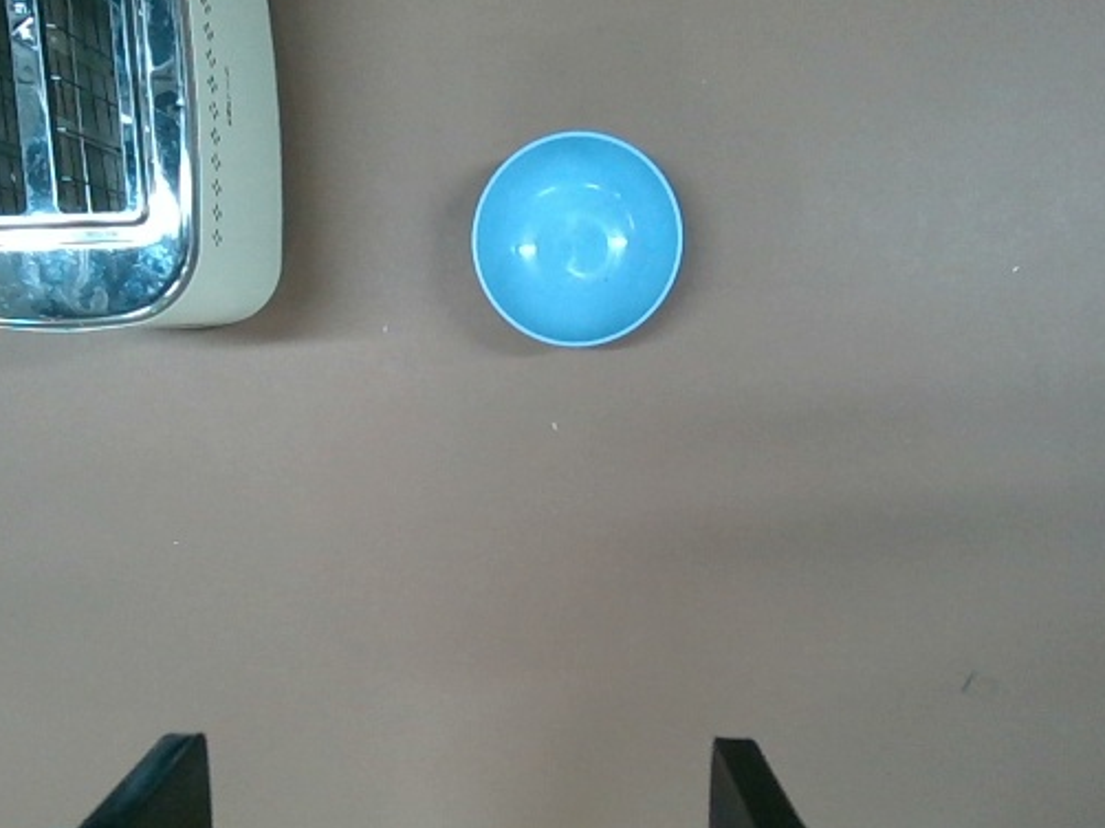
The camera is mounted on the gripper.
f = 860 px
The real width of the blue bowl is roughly 136mm.
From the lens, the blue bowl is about 580mm away.
